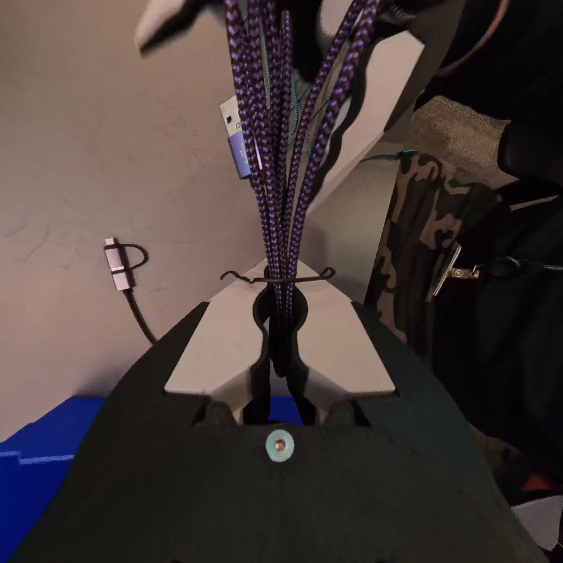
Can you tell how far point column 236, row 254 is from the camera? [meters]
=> roughly 0.292 m
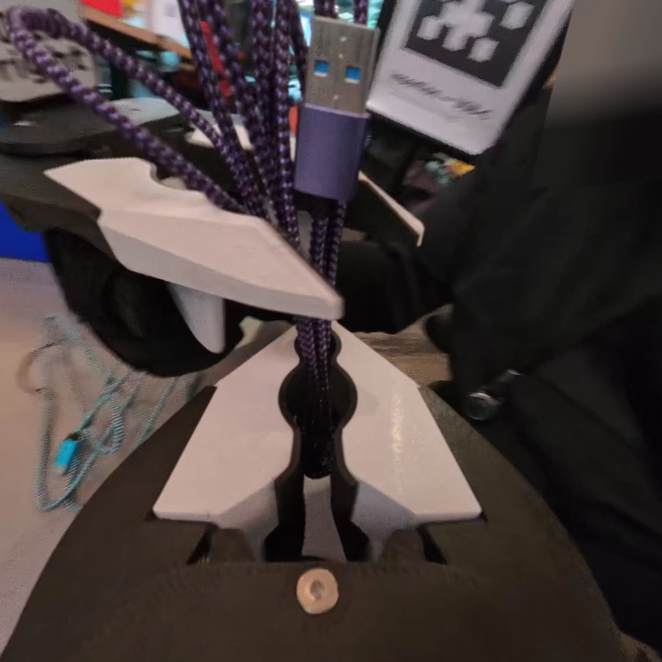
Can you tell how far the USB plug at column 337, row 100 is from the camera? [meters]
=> roughly 0.070 m
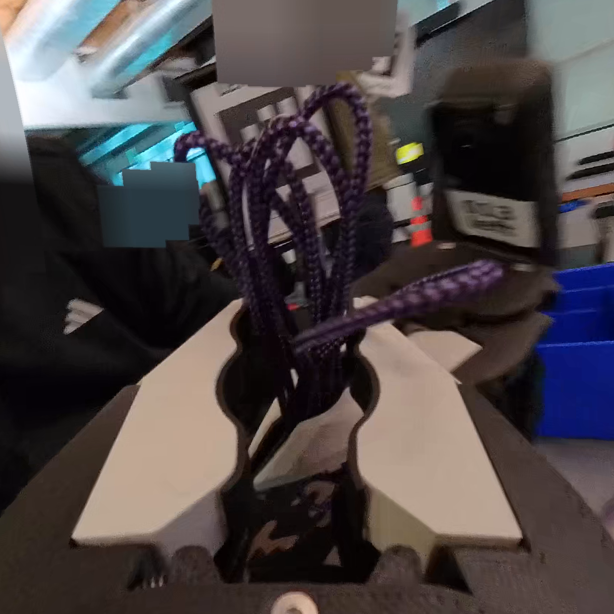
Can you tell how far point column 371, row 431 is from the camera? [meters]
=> roughly 0.079 m
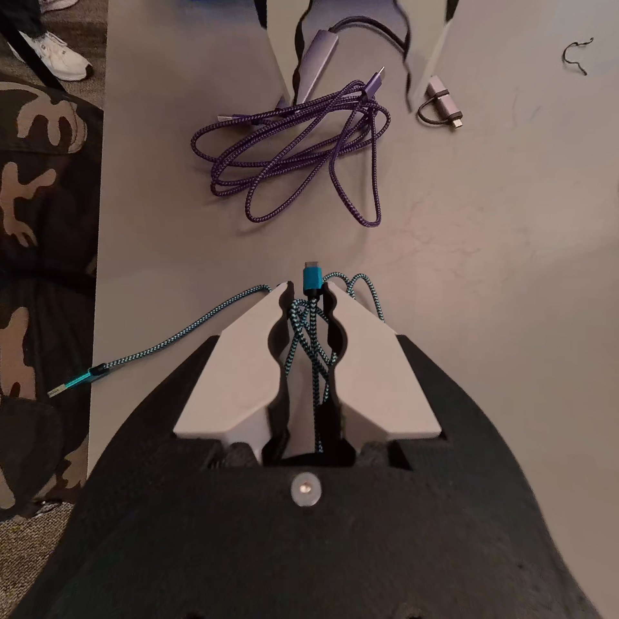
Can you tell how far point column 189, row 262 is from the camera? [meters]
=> roughly 0.199 m
